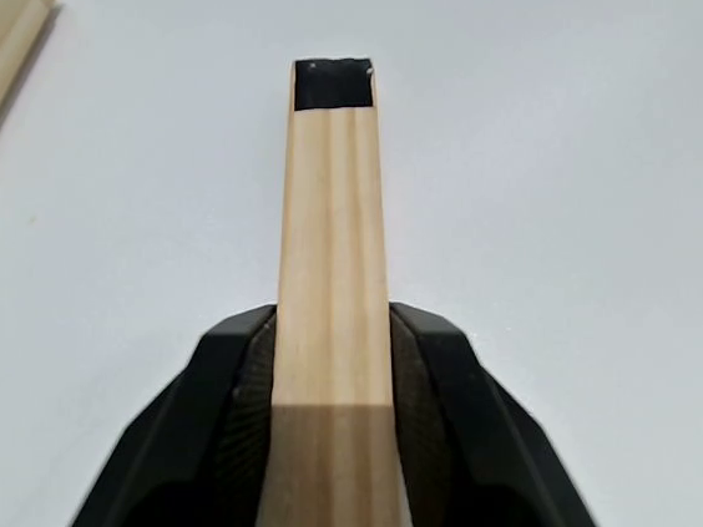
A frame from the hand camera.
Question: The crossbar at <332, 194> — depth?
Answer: That's 10.4 cm.

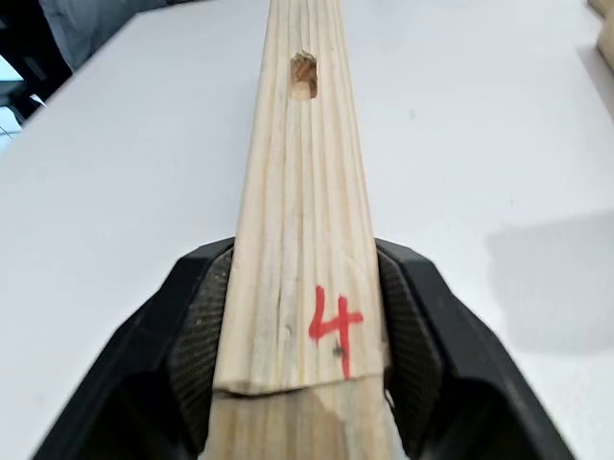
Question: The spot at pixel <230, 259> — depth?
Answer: That's 8.1 cm.

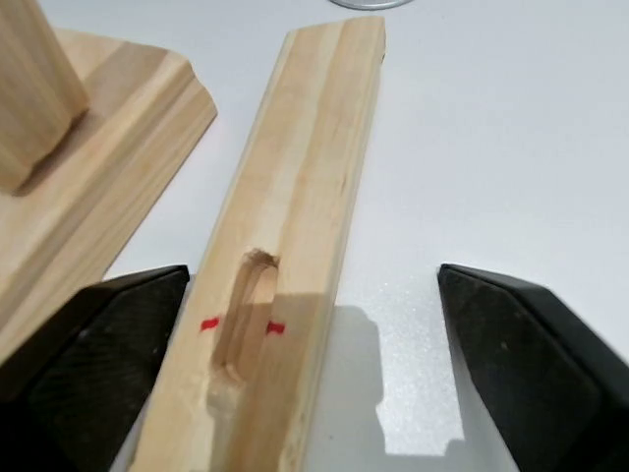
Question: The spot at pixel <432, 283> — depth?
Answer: That's 9.5 cm.

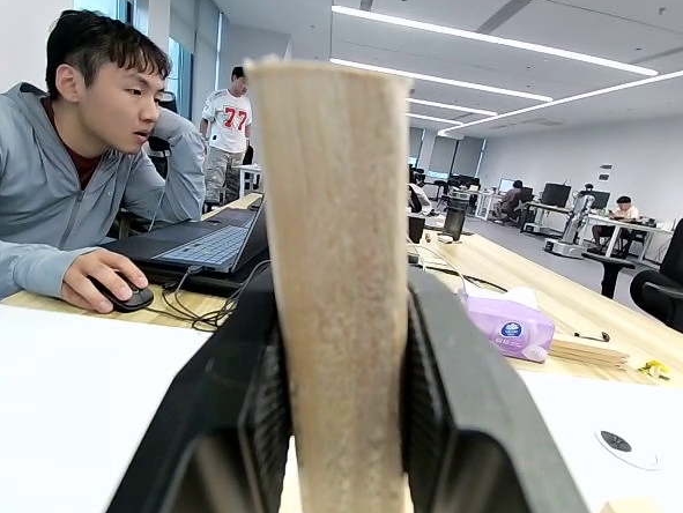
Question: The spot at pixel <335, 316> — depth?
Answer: That's 6.1 cm.

